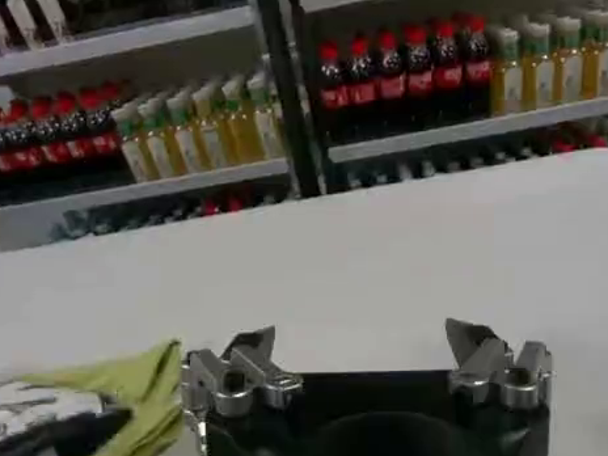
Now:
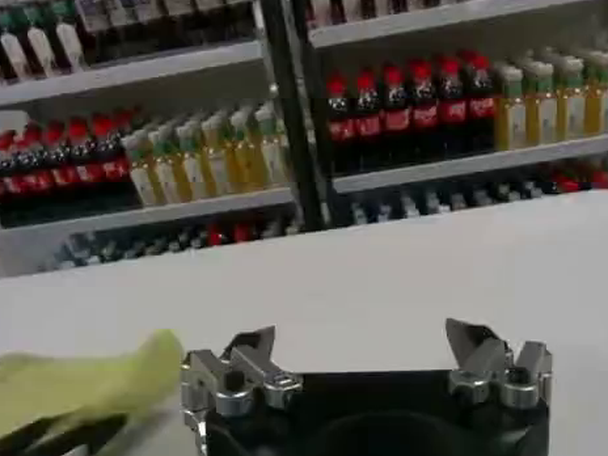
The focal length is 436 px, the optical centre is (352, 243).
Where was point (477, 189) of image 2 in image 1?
[473, 156]
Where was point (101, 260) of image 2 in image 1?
[95, 235]
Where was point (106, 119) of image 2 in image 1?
[94, 93]
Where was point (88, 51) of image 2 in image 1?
[71, 21]
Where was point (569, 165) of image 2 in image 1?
[565, 130]
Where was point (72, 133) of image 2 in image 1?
[60, 107]
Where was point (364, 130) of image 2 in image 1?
[359, 98]
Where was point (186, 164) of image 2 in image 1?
[179, 136]
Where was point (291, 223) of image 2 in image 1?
[287, 194]
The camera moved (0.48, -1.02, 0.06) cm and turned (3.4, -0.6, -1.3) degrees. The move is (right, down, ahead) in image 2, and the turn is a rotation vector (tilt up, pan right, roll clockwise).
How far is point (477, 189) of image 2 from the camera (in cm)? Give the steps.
Same point in image 1: (473, 156)
Lens distortion: small
Without the rotation = (473, 156) rotated by (-3.4, 0.6, 1.3) degrees = (478, 185)
Shift in y = 185 - 189 = -4 px, too small to triangulate
Estimated depth ≈ 129.2 cm
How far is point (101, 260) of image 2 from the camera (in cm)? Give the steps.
Same point in image 1: (95, 235)
Lens distortion: small
Without the rotation = (95, 235) rotated by (-3.4, 0.6, 1.3) degrees = (101, 255)
Shift in y = 255 - 260 = -5 px, too small to triangulate
Estimated depth ≈ 123.8 cm
